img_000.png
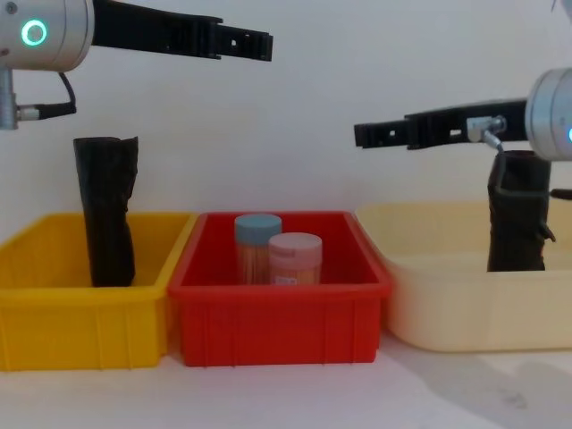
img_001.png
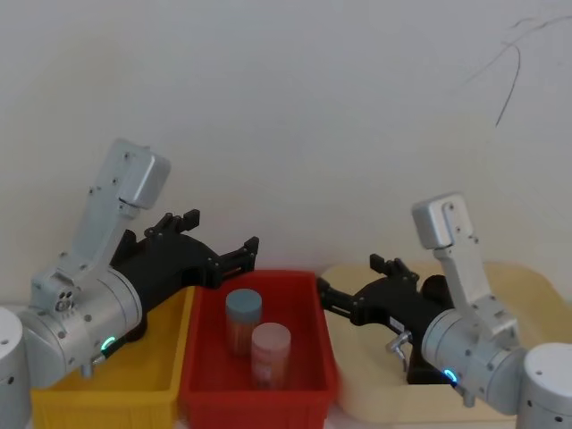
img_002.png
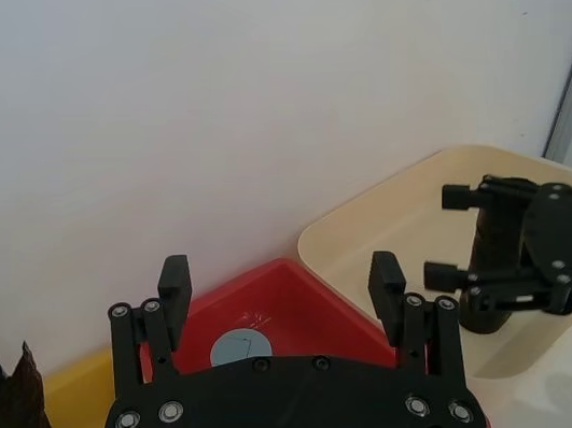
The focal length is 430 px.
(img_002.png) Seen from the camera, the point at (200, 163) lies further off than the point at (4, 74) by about 12.2 cm.
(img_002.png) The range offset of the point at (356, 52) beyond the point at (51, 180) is 15.3 cm.
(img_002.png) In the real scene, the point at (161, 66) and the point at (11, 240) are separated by 16.0 cm, point to point.
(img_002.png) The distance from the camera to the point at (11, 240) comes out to 27.4 cm.
